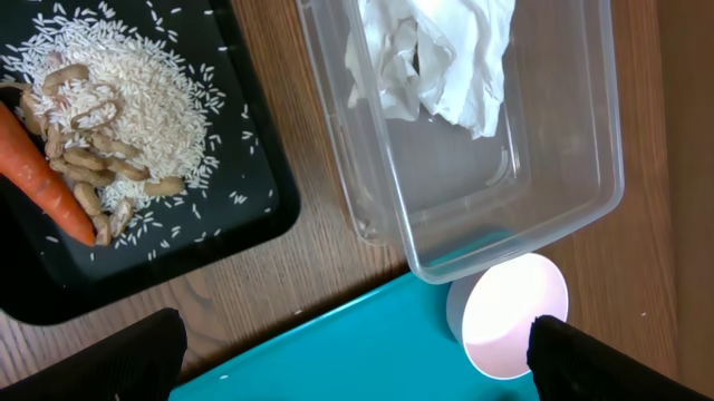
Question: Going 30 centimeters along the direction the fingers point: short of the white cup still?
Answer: nope

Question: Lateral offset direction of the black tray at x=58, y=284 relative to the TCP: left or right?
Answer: left

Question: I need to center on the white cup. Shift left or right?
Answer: right

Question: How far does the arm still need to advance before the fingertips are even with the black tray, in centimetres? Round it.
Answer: about 13 centimeters

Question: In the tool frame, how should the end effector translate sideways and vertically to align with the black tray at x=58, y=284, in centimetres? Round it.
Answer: 21 centimeters to the left, 9 centimeters down

